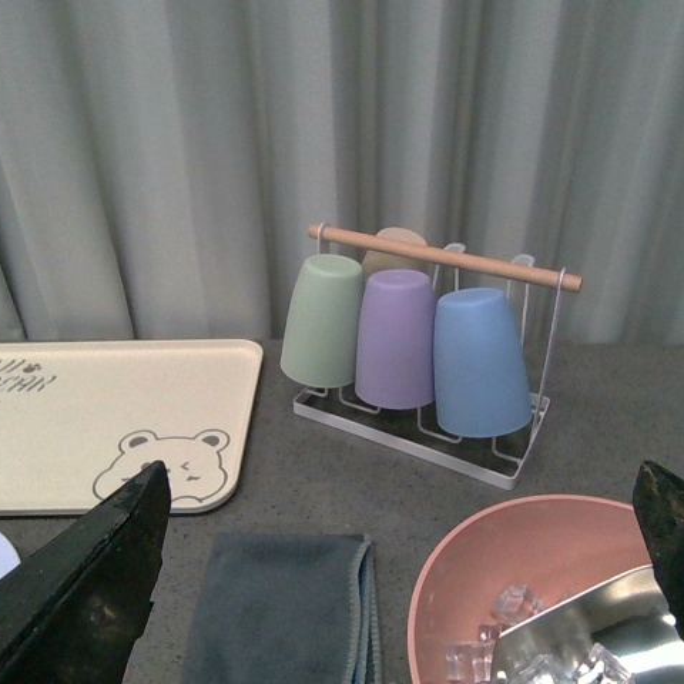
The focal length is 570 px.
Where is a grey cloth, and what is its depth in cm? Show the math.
Location: (284, 612)
Edge pixels: (195, 609), (375, 609)
Size in pixels = 375 - 195 = 180 px
Real size: about 12.5 cm
Depth = focal length * real size / size in pixels = 570 * 12.5 / 180 = 39.6 cm
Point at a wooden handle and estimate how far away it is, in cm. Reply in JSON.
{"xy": [493, 267], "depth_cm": 49.4}
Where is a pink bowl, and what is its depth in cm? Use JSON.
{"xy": [560, 545], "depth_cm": 35.4}
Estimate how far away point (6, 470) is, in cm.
52.5
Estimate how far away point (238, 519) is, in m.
0.471
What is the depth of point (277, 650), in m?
0.362
